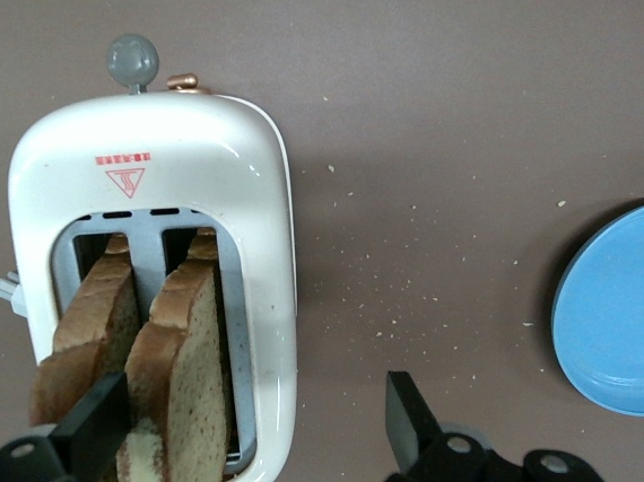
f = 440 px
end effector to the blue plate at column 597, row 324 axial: 22cm
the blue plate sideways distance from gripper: 28cm to the right
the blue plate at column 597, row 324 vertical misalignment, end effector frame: 5cm down
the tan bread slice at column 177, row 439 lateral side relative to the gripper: left
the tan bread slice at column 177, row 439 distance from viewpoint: 15cm
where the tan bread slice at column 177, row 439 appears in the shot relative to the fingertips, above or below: below
